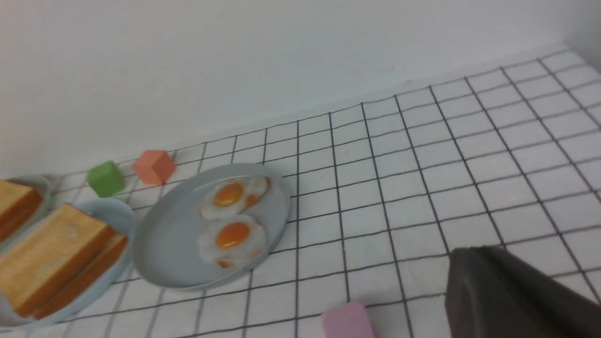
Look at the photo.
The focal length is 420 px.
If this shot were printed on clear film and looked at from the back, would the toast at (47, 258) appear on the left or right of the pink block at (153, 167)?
right
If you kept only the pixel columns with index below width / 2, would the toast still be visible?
yes
